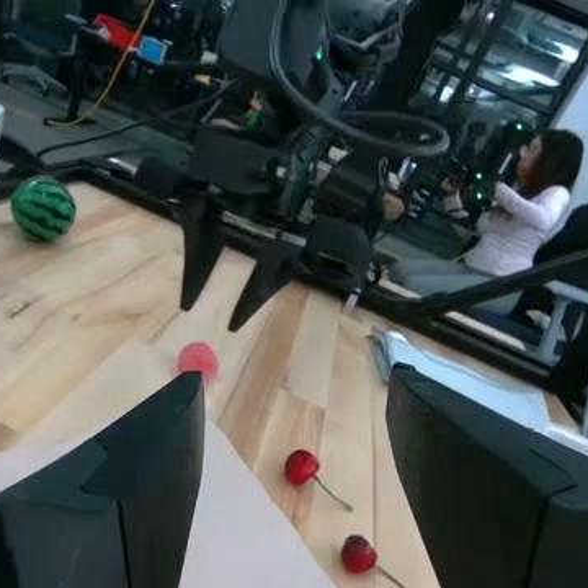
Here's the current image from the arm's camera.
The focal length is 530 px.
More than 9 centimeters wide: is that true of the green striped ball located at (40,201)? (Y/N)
N.
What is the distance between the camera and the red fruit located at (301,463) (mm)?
357 millimeters.
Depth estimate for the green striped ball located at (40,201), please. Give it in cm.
51.0 centimeters.
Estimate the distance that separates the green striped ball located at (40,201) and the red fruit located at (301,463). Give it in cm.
34.8 centimeters.
